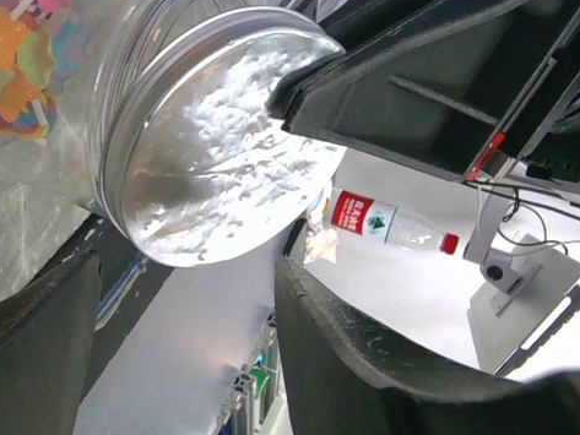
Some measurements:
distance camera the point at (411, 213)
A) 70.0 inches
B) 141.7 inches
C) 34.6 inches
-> C
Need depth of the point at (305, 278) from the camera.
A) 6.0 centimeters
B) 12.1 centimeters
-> B
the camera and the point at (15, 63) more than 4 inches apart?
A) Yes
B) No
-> A
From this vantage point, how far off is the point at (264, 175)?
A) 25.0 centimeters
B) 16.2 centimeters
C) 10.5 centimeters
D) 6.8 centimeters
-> B
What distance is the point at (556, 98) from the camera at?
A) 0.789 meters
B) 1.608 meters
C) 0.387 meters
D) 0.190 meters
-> D
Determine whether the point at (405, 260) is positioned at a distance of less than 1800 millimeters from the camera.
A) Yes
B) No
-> A
